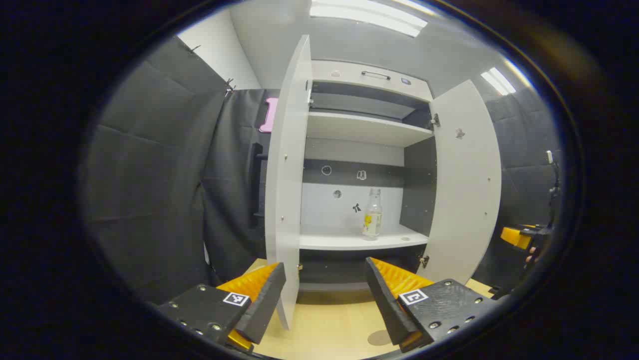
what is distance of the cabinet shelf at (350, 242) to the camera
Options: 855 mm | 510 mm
510 mm
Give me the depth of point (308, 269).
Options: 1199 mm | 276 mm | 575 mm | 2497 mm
575 mm
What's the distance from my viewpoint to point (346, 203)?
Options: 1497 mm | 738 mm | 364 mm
738 mm
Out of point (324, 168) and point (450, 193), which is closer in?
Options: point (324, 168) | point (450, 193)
point (450, 193)
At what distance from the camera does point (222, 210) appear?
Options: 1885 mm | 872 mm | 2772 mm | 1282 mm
872 mm
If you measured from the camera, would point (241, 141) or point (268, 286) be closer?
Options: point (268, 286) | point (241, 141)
point (268, 286)
